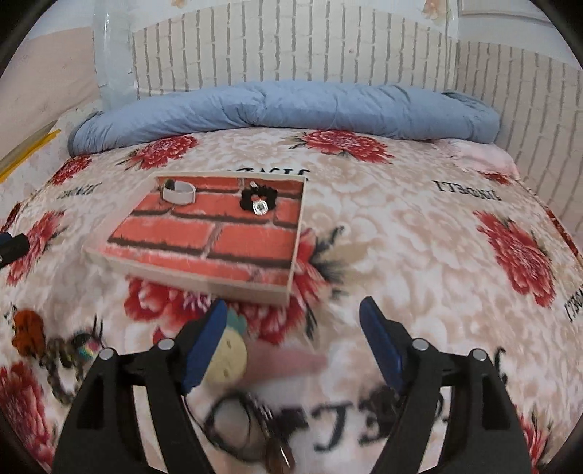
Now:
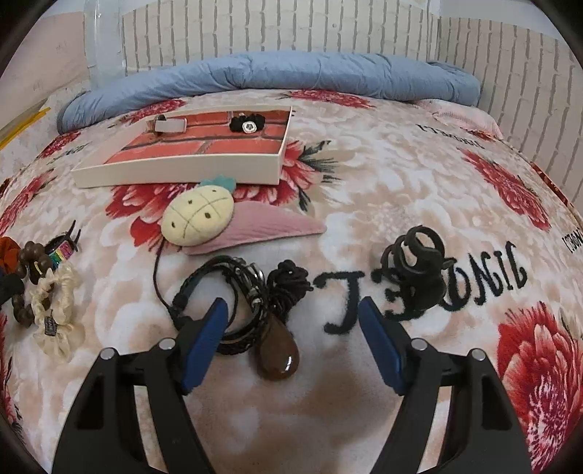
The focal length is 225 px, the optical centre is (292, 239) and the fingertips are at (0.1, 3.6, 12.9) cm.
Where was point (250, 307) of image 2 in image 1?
[261, 428]
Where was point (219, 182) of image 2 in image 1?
[231, 322]
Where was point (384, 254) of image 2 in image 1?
[373, 389]
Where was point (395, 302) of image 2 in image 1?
[372, 427]
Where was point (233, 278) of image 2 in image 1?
[247, 405]
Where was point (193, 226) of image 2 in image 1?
[213, 379]
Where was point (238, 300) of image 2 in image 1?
[251, 423]
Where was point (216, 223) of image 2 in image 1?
[232, 379]
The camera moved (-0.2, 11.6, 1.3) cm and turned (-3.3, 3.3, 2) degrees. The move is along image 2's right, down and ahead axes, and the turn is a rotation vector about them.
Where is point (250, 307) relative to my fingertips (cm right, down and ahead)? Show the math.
Match in image 1: (261, 428)
Lens distortion: too large to triangulate
Estimated depth ~ 13.3 cm
Right of the camera ~ -2.6 cm
Down from the camera ~ 4.2 cm
From the fingertips = (right, down, depth) - fingertips = (-2.6, 4.2, 13.3) - (0.1, 3.6, 12.9) = (-2.7, 0.6, 0.4) cm
Between the fingers? maybe
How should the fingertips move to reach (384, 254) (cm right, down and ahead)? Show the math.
Match in image 1: (373, 389)
Lens distortion: too large to triangulate
Estimated depth ~ 15.5 cm
Right of the camera ~ 6.8 cm
Down from the camera ~ 1.1 cm
From the fingertips = (right, down, depth) - fingertips = (6.8, 1.1, 15.5) - (0.1, 3.6, 12.9) = (6.7, -2.5, 2.6) cm
Between the fingers? no
